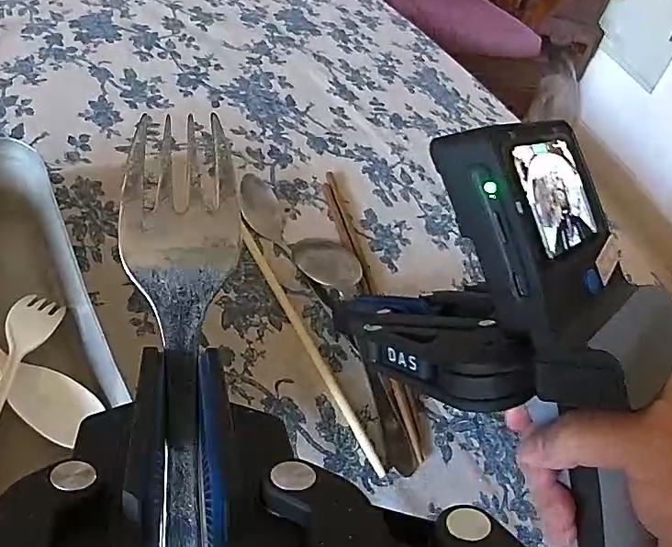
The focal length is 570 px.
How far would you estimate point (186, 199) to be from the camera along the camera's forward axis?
0.135 metres

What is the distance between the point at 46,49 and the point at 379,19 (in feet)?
1.418

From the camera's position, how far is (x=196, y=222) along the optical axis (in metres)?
0.132

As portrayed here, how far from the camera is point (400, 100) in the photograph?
54.9 cm

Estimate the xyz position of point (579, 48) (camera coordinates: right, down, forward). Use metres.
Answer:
(0.869, -0.711, 1.685)

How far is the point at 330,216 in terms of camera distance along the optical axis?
396 mm

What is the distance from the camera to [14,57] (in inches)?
15.25

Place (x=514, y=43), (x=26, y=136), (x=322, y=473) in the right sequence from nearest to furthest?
(x=322, y=473), (x=26, y=136), (x=514, y=43)

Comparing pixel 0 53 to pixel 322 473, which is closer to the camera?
pixel 322 473

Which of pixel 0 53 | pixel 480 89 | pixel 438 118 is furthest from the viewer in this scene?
pixel 480 89

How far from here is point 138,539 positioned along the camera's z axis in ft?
0.228

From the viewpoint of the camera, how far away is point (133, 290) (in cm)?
29.7

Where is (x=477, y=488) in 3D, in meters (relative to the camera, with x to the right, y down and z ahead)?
(0.087, 0.121, 0.303)

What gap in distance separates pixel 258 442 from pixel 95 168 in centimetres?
30.1

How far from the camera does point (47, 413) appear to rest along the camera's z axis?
0.725 feet

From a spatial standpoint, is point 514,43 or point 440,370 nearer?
point 440,370

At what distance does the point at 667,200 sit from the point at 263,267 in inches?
70.56

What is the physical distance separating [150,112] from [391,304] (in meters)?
0.238

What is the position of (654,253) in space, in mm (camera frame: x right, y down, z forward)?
(1105, -41, 1714)

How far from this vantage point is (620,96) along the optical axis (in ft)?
5.629

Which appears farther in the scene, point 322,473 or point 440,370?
point 440,370

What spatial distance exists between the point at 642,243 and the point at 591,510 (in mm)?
1811

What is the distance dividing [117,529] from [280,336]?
0.804ft
